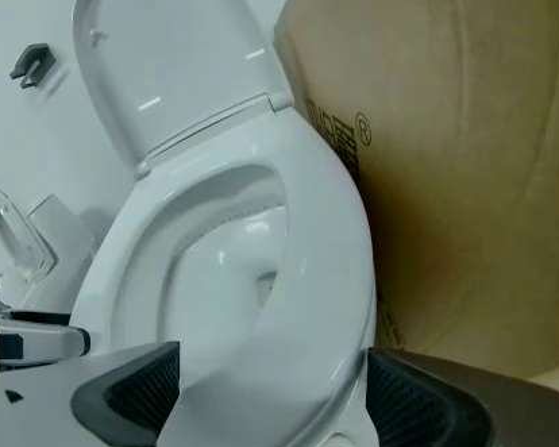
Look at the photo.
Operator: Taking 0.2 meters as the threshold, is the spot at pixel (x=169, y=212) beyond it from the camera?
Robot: Yep.
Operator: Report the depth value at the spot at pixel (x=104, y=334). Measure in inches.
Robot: 5.6 inches or so.
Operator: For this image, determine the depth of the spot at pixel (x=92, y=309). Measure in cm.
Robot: It's about 15.9 centimeters away.
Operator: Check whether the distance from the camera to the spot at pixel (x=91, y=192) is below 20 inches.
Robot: Nope.
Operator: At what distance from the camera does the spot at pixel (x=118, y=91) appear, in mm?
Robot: 354 millimeters or so.
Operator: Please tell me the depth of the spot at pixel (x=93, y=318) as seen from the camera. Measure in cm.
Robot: About 15.2 centimeters from the camera.
